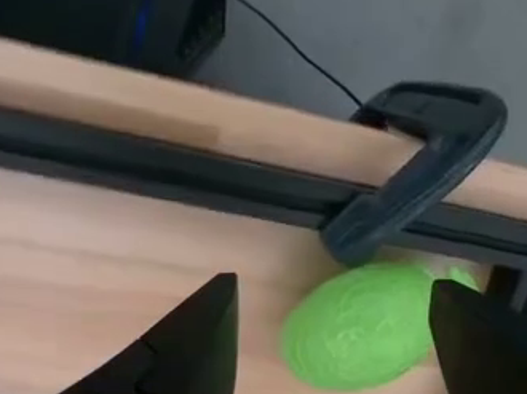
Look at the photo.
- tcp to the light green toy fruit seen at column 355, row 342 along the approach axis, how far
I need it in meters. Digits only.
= 0.075
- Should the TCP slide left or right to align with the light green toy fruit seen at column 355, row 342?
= right
